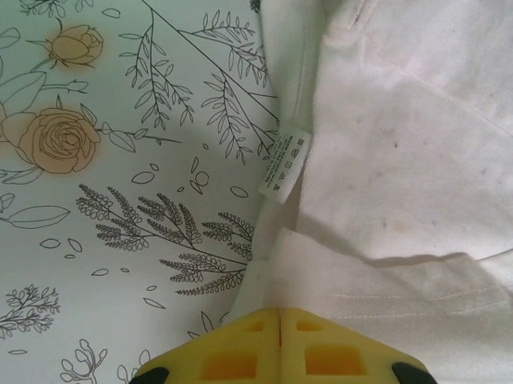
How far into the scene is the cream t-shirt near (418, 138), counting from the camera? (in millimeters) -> 167mm
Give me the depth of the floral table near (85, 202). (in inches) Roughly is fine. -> 6in
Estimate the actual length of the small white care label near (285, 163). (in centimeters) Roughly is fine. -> 3cm
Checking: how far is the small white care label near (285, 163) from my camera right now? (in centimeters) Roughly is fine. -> 15cm
